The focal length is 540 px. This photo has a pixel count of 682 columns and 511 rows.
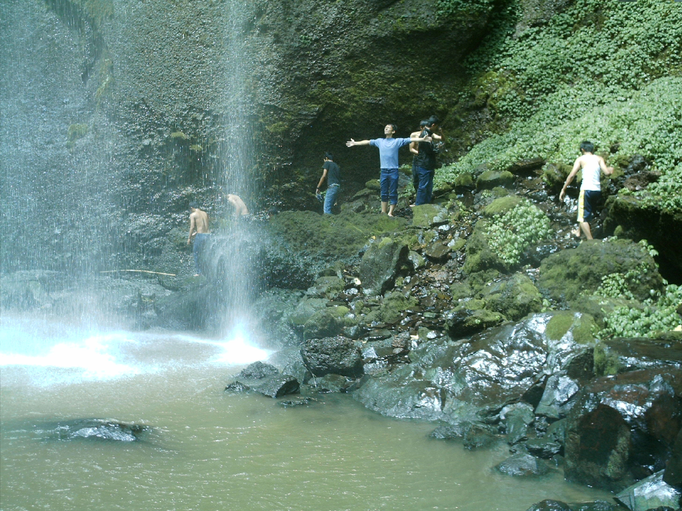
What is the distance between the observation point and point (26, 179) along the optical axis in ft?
44.2

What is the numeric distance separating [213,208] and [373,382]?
7.47 m

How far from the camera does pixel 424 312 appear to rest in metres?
7.95

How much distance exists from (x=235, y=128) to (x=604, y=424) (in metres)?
10.2

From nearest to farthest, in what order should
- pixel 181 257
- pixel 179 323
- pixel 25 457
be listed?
pixel 25 457, pixel 179 323, pixel 181 257

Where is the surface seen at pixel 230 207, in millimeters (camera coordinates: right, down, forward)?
(-2481, -1073, 12172)

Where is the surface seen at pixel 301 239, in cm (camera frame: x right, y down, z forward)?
(-75, -31, 1027)

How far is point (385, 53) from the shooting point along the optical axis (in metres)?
12.1

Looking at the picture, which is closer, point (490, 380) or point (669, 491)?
point (669, 491)

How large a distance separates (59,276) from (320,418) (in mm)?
9315

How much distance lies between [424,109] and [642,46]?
4539 mm

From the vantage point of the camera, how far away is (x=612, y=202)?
7.31 m

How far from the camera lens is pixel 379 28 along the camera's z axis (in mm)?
11977

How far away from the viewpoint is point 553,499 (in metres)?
3.83

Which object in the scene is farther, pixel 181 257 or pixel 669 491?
pixel 181 257

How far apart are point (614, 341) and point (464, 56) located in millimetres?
9011

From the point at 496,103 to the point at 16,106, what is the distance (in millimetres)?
12024

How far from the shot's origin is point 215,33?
12.5m

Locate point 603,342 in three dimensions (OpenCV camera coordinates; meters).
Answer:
(2.57, 0.85, 5.30)

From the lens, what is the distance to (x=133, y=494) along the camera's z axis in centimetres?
402

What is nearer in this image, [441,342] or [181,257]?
[441,342]

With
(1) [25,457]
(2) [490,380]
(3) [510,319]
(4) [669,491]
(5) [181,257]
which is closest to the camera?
(4) [669,491]

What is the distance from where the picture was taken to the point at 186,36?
12.7 meters
